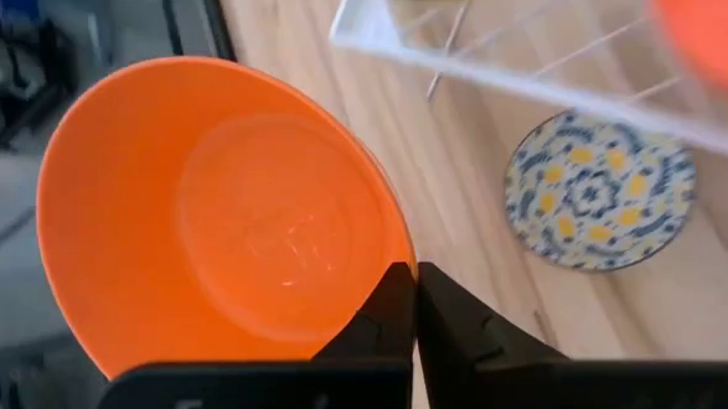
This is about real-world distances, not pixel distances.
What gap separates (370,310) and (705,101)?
1.151ft

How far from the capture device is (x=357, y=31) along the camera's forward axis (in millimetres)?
285

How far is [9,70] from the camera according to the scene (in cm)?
224.2

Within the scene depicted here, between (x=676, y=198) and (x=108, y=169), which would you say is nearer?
(x=108, y=169)

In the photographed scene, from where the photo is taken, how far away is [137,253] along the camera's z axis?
0.147m

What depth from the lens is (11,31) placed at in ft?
7.742

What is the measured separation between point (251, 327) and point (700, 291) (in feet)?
1.055

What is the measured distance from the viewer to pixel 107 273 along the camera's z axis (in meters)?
0.141

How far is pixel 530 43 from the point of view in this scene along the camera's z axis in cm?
36.4

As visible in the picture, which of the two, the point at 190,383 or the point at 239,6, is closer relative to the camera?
the point at 190,383

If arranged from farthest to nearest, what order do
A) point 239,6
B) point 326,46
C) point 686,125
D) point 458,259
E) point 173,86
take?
point 239,6 → point 326,46 → point 458,259 → point 686,125 → point 173,86

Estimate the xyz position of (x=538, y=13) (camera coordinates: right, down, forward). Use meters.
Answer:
(0.160, -0.174, 0.361)

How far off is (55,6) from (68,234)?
3335mm

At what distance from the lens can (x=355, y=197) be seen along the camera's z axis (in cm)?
13.6

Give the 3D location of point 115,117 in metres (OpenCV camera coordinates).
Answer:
(-0.075, -0.026, 0.124)

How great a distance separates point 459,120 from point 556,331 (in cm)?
21.2

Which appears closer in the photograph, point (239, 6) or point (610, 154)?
point (610, 154)

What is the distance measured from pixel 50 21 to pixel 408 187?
10.417 ft

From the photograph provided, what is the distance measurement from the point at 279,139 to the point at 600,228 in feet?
0.922

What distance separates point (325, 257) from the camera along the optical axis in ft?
0.476

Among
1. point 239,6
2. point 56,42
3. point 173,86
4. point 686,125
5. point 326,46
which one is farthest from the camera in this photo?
point 56,42

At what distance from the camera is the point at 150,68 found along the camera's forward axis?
0.113 metres

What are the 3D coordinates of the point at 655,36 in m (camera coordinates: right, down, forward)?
(0.234, -0.135, 0.313)
